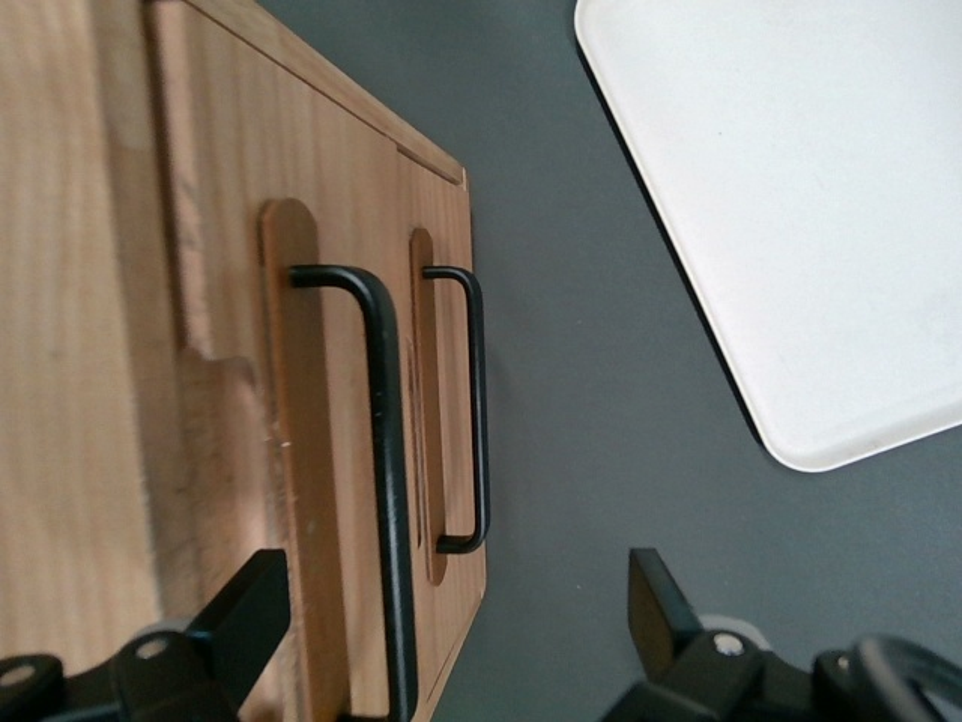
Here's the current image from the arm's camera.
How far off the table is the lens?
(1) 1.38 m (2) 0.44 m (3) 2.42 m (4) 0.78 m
(2)
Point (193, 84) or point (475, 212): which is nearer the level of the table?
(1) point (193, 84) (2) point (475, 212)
(2)
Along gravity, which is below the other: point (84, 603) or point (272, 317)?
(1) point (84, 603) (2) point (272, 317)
(2)
